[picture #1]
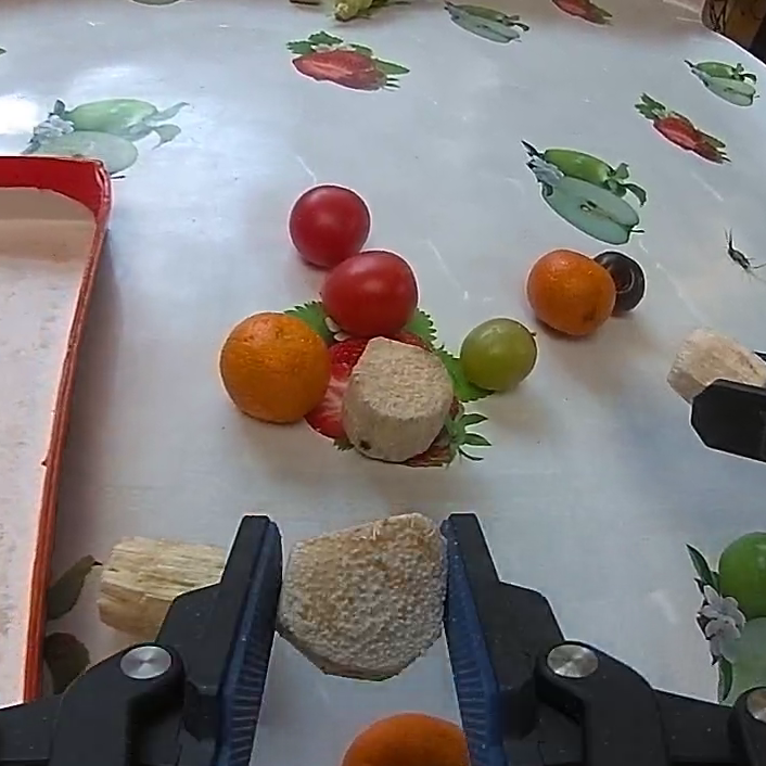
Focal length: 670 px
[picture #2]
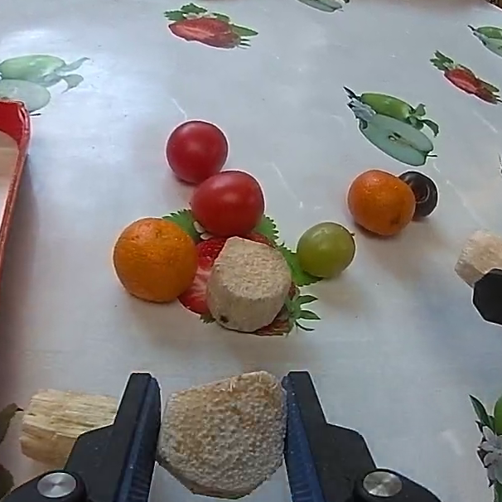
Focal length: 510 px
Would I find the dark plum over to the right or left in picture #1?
right
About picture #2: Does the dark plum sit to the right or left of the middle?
right
